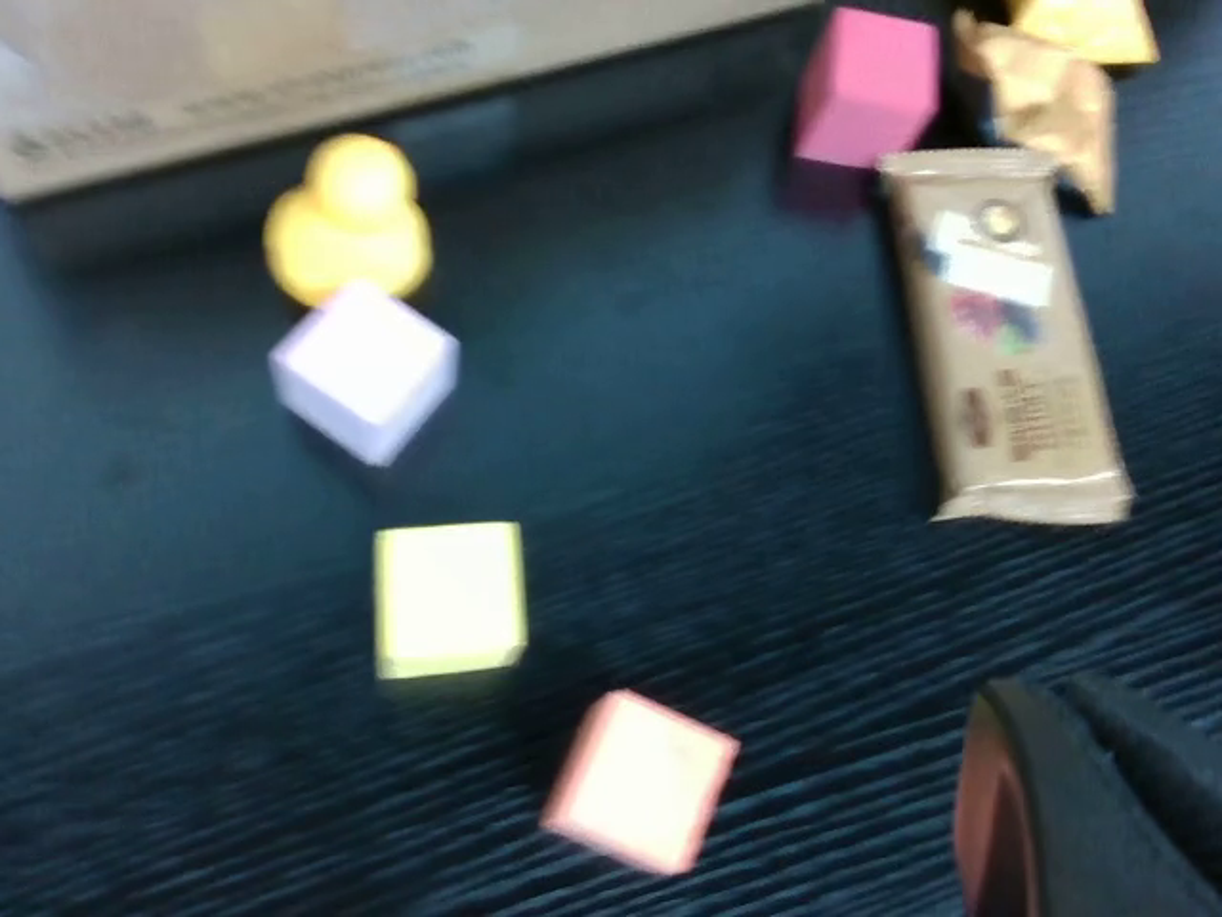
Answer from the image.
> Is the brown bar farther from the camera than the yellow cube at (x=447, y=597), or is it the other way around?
brown bar
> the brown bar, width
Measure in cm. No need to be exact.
6
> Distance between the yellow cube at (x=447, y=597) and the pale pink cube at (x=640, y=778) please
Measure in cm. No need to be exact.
7
